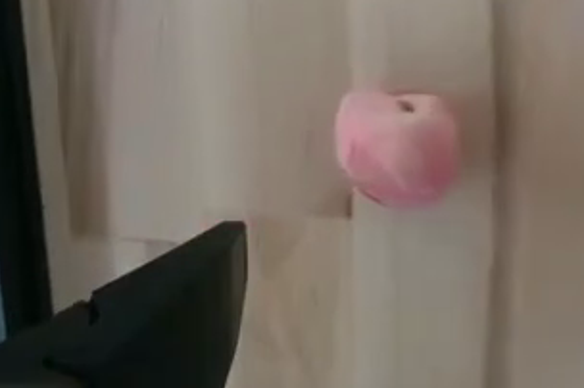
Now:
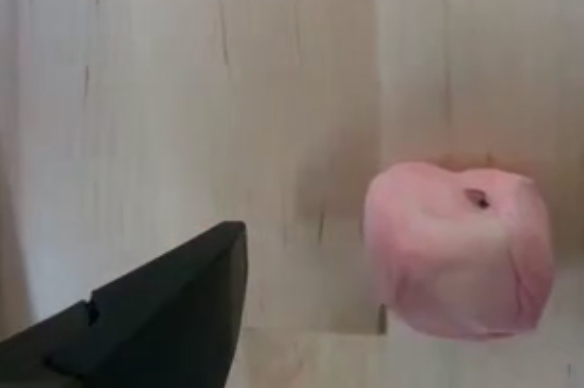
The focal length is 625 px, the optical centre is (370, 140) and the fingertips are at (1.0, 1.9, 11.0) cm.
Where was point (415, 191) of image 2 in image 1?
[367, 104]
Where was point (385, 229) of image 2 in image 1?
[347, 125]
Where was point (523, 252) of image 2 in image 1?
[435, 138]
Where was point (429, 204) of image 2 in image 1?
[375, 109]
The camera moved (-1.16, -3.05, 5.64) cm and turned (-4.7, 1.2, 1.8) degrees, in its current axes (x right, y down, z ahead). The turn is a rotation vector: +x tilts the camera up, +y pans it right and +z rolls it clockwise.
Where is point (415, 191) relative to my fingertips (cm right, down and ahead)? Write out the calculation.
Match in image 1: (367, 104)
Lens distortion: small
Corrected for the turn = (367, 104) rotated by (4.7, -1.2, -1.8) degrees = (352, 53)
Shift in y = 53 − 191 = -138 px
Pixels from centre = 53 − 140 = -87 px
Depth = (focal length × move down − pixels from centre × move ahead) ÷ shift = (625 × (-3.05) − (-87) × 5.64) ÷ (-138) = (-1906.25 − (-490.68)) ÷ (-138) = -1415.57 ÷ (-138) = 10.3 cm
Right of the camera = (x − centre x) × depth ÷ focal length = (415 − 370) × 10.3 ÷ 625 = 0.7 cm
Down from the camera = (y − centre y) × depth ÷ focal length = (191 − 140) × 10.3 ÷ 625 = 0.8 cm
From the fingertips = (right, down, depth) − fingertips = (0.7, 0.8, 10.3) − (1.0, 1.9, 11.0) = (-0.3, -1.1, -0.7) cm
Between the fingers? maybe
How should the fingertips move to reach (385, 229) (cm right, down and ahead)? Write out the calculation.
Match in image 1: (347, 125)
Lens distortion: small
Corrected for the turn = (347, 125) rotated by (4.7, -1.2, -1.8) degrees = (332, 74)
Shift in y = 74 − 229 = -155 px
Pixels from centre = 74 − 140 = -66 px
Depth = (focal length × move down − pixels from centre × move ahead) ÷ shift = (625 × (-3.05) − (-66) × 5.64) ÷ (-155) = (-1906.25 − (-372.24)) ÷ (-155) = -1534.01 ÷ (-155) = 9.9 cm
Right of the camera = (x − centre x) × depth ÷ focal length = (385 − 370) × 9.9 ÷ 625 = 0.2 cm
Down from the camera = (y − centre y) × depth ÷ focal length = (229 − 140) × 9.9 ÷ 625 = 1.4 cm
From the fingertips = (right, down, depth) − fingertips = (0.2, 1.4, 9.9) − (1.0, 1.9, 11.0) = (-0.8, -0.5, -1.1) cm
Between the fingers? yes
